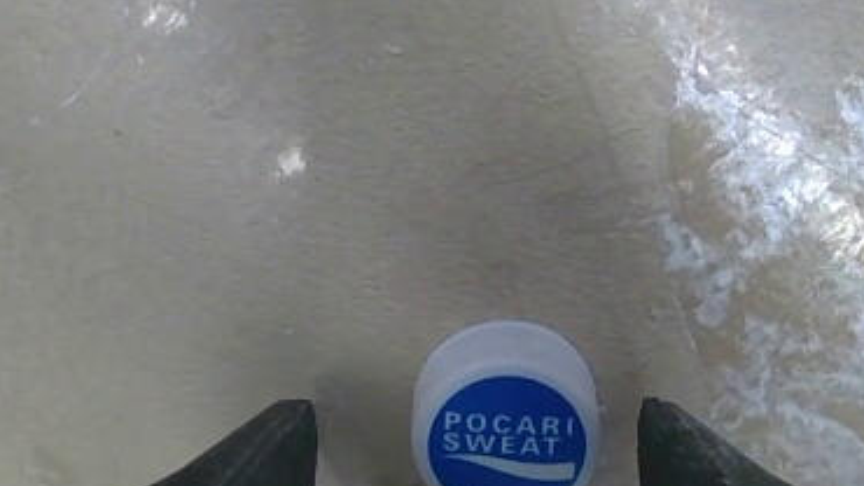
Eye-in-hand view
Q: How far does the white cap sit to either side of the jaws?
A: right 0.4 centimeters
